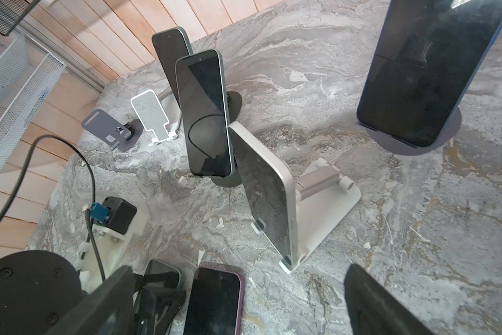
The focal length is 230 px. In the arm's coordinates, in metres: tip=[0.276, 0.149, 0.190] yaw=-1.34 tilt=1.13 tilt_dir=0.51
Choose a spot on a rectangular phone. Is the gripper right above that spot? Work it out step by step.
Rectangular phone: pixel (198, 69)
Going straight down, the gripper lands at: (327, 295)
Error right in the picture ~ -0.078 m
Error up in the picture ~ 0.220 m
Picture right, in the arm's axes = (cos(yaw), sin(yaw)) = (cos(-1.34), sin(-1.34)) = (0.229, -0.973)
Picture up, in the arm's axes = (-sin(yaw), cos(yaw)) = (0.973, 0.229)
Move = error right * picture right + error up * picture up = -0.078 * (0.229, -0.973) + 0.220 * (0.973, 0.229) = (0.196, 0.126) m
New position = tip + move = (0.276, 0.149) + (0.196, 0.126) = (0.472, 0.275) m
Length of the move = sqrt(0.196**2 + 0.126**2) = 0.233 m
Lined up (within 0.02 m)? 0.233 >= 0.02, so no
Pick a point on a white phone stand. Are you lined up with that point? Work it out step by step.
White phone stand: pixel (158, 111)
Going straight down, the gripper lands at: (327, 295)
Error right in the picture ~ -0.243 m
Error up in the picture ~ 0.288 m
Picture right, in the arm's axes = (cos(yaw), sin(yaw)) = (cos(-1.34), sin(-1.34)) = (0.229, -0.973)
Picture up, in the arm's axes = (-sin(yaw), cos(yaw)) = (0.973, 0.229)
Move = error right * picture right + error up * picture up = -0.243 * (0.229, -0.973) + 0.288 * (0.973, 0.229) = (0.225, 0.302) m
New position = tip + move = (0.276, 0.149) + (0.225, 0.302) = (0.501, 0.451) m
Length of the move = sqrt(0.225**2 + 0.302**2) = 0.377 m
Lined up (within 0.02 m)? 0.377 >= 0.02, so no
